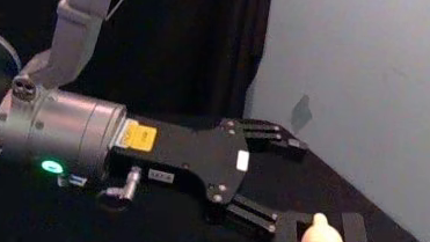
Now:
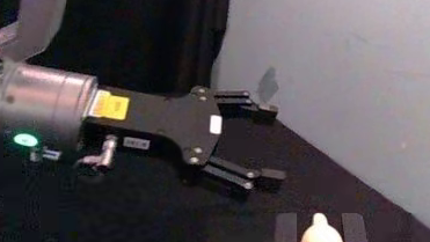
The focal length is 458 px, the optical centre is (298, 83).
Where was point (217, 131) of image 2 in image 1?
[243, 167]
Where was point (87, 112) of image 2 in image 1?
[114, 142]
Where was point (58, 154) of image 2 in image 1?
[84, 181]
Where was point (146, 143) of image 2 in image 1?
[171, 176]
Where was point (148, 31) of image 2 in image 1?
[186, 54]
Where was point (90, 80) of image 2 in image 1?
[120, 109]
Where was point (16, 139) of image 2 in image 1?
[44, 165]
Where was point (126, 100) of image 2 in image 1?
[154, 130]
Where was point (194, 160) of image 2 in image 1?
[217, 198]
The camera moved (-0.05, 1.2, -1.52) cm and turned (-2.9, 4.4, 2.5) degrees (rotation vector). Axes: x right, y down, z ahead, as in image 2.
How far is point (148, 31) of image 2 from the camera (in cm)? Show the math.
Match in image 1: (186, 54)
Lens distortion: small
With the camera's turn undone = (186, 54) rotated by (2.9, -4.4, -2.5) degrees = (146, 36)
Parallax in y = 36 - 31 = 5 px, too small to triangulate
Depth by eye ≈ 94.8 cm
